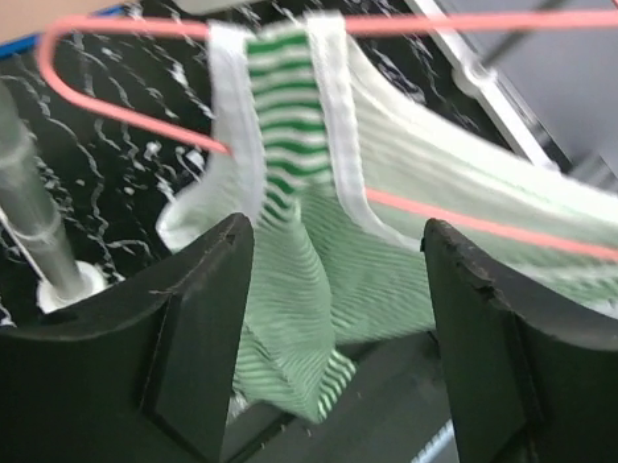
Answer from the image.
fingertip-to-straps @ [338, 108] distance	6 centimeters
